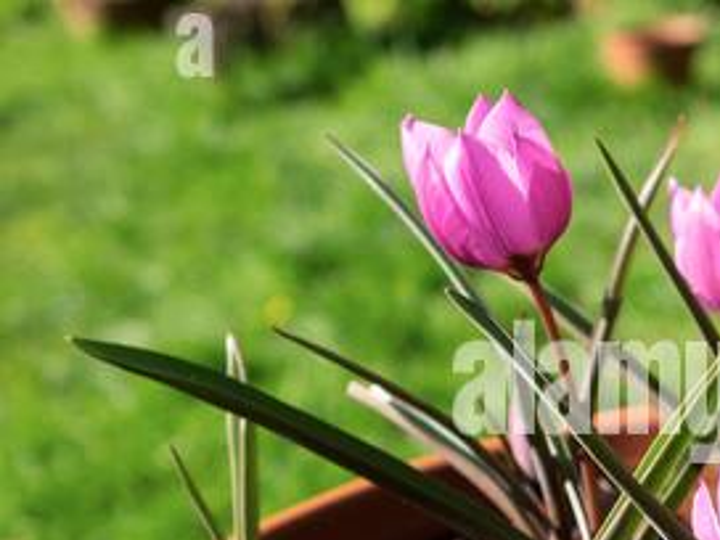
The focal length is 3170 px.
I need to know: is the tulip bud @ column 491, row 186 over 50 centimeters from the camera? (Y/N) Y
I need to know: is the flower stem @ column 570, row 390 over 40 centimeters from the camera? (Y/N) Y
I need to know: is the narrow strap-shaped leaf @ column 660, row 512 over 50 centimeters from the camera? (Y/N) Y
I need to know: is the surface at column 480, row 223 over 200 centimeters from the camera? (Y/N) N
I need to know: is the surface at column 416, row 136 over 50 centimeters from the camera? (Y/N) Y
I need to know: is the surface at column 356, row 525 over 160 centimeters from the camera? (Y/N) N
